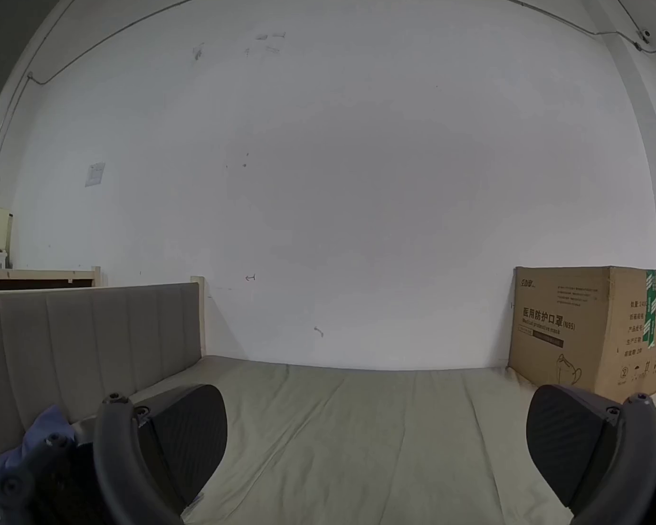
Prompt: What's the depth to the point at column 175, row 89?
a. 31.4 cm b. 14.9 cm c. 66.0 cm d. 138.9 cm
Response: d. 138.9 cm

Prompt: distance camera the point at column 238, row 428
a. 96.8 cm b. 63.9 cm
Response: b. 63.9 cm

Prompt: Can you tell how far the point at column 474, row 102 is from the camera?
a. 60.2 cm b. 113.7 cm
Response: b. 113.7 cm

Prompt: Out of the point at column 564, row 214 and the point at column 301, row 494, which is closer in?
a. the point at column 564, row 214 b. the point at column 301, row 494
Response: b. the point at column 301, row 494

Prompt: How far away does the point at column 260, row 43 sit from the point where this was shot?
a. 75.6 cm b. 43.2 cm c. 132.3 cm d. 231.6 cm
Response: c. 132.3 cm

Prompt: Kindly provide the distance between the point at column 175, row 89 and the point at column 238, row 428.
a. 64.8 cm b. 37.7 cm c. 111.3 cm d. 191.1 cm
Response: d. 191.1 cm

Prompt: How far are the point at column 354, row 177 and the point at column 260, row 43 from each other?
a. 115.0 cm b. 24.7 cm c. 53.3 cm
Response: a. 115.0 cm

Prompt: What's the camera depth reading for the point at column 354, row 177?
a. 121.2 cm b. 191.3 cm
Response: a. 121.2 cm

